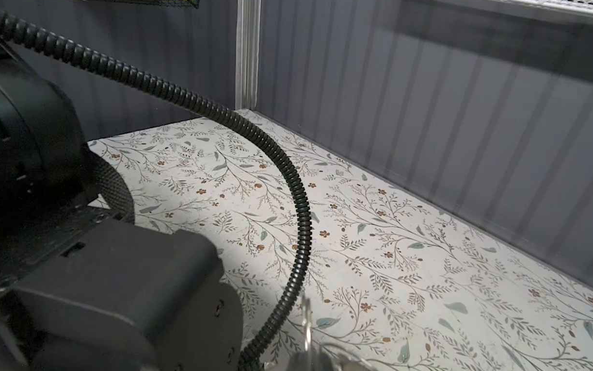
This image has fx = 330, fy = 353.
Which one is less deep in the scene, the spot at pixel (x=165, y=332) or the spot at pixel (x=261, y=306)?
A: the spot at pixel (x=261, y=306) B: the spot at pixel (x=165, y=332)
B
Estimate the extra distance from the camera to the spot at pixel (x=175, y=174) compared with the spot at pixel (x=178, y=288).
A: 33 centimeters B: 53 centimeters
B
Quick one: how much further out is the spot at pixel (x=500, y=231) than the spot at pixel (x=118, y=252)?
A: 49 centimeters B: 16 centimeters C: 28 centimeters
A
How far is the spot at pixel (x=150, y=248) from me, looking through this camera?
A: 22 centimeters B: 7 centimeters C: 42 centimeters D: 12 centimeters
D
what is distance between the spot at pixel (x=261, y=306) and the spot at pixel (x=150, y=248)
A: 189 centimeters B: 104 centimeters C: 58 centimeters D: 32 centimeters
D
